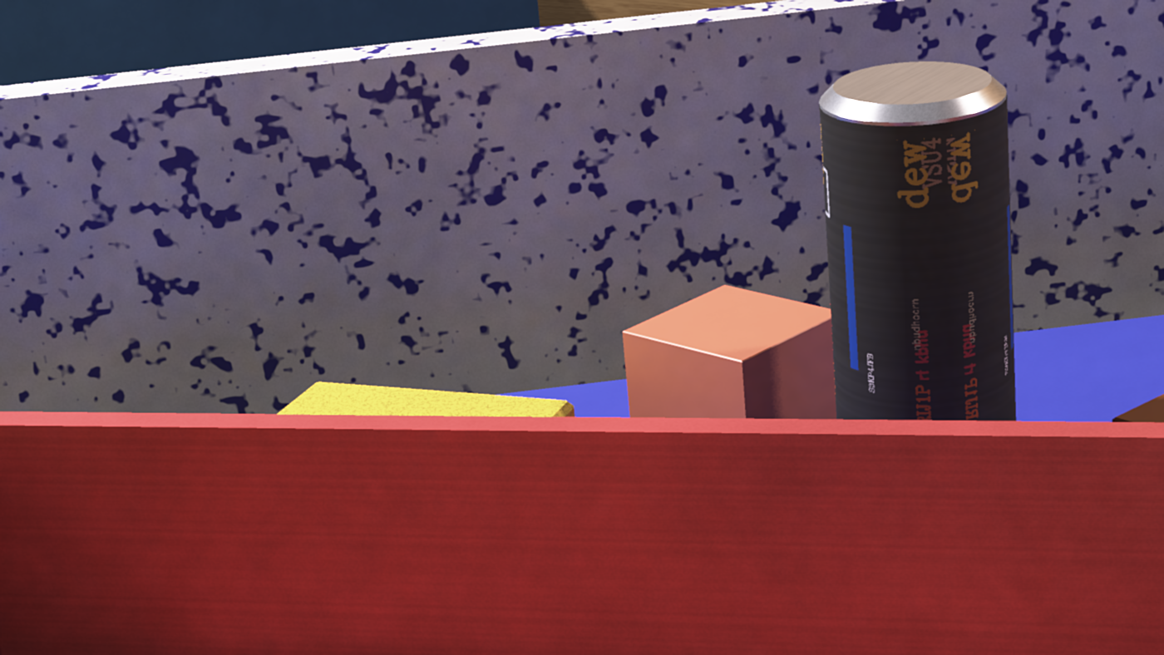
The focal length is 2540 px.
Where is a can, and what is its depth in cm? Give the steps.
Position in the image: (919, 243)
Edges: (827, 245), (1010, 240)
Size in the image = sqrt((1010 - 827)^2 + (245 - 240)^2) = 183 px
Actual size: about 5.2 cm
Depth = focal length * actual size / size in the image = 2540 * 5.2 / 183 = 72.2 cm
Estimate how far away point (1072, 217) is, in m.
0.98
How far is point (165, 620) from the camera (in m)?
0.71
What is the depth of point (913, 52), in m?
0.95
